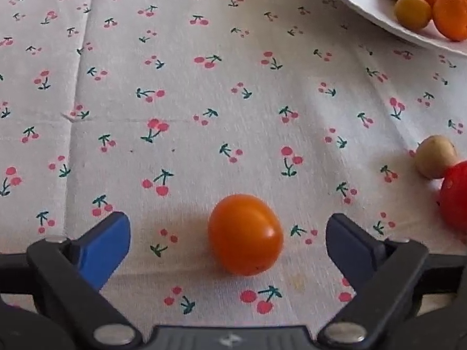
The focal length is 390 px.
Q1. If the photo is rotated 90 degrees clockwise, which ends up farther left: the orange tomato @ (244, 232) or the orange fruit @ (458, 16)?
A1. The orange tomato

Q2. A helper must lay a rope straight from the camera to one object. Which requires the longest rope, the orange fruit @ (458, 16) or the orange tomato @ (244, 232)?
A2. The orange fruit

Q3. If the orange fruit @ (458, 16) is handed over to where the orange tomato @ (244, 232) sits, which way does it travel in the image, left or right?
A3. Left

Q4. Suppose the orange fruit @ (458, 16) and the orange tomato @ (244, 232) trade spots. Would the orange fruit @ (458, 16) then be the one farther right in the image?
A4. No

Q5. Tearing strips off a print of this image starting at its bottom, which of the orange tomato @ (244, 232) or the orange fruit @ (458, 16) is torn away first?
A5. The orange tomato

